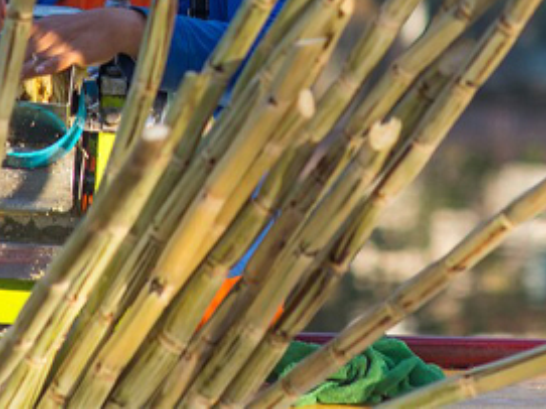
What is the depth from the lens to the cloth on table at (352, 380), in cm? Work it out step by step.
Edge pixels: (269, 377), (442, 370)
Actual span across the view ~ 20.4 cm
Span in pixels = sqrt((442 - 269)**2 + (377 - 370)**2) = 173 px
Focal length ~ 5030 px
Depth = focal length * actual span / span in pixels = 5030 * 20.4 / 173 = 593.1 cm
